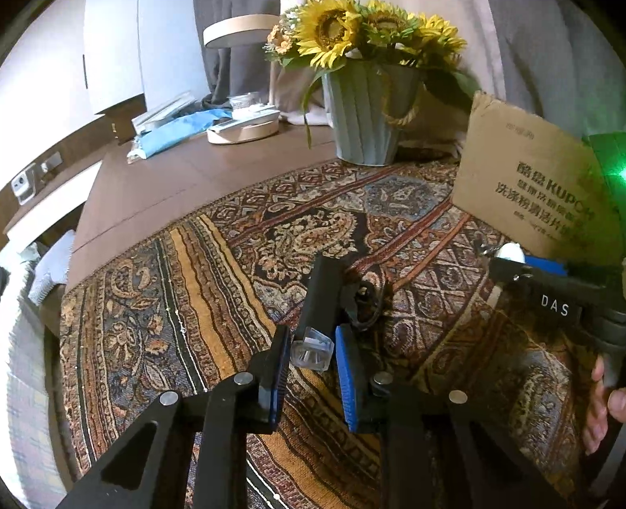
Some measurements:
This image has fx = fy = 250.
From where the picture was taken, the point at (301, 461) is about 0.091 m away.
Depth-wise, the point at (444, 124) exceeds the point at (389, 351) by 0.219 m.
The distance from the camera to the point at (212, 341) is 0.145 m.
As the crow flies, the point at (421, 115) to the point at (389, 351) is 0.412 m.
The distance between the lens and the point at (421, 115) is 0.365 m.
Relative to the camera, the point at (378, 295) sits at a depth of 0.170 m.
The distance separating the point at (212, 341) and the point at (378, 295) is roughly 0.118 m.
